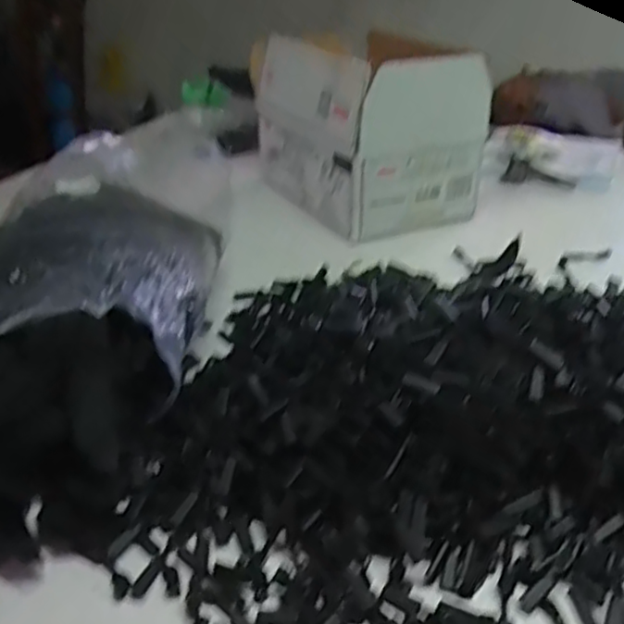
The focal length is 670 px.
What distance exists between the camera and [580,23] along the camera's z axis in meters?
2.285

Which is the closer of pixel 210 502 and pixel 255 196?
pixel 210 502

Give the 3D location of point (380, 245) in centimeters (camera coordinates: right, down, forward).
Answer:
(8.1, -7.8, 78.7)

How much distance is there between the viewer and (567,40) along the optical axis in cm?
231.1

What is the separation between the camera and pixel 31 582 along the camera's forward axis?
0.382 m

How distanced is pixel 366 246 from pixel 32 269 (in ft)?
1.327

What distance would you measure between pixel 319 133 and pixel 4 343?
479mm

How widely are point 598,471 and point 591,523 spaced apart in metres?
0.034

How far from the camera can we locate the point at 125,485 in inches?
16.58

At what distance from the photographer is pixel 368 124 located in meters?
0.715

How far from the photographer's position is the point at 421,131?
2.485ft

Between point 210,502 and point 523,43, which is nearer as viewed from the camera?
point 210,502

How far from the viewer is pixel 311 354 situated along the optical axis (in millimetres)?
434

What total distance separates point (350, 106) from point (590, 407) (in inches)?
17.69

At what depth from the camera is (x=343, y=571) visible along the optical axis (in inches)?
14.91

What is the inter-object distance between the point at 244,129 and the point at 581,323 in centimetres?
80.4

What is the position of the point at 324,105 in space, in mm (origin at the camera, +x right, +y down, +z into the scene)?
(15, -241, 774)

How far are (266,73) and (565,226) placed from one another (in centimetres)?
48.0

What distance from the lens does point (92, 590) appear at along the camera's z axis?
377mm

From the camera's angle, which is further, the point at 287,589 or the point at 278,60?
the point at 278,60

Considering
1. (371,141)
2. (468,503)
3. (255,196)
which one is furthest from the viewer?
(255,196)

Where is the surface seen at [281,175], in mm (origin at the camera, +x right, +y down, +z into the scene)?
(-41, -185, 901)

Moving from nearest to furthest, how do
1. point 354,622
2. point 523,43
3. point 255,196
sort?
1. point 354,622
2. point 255,196
3. point 523,43
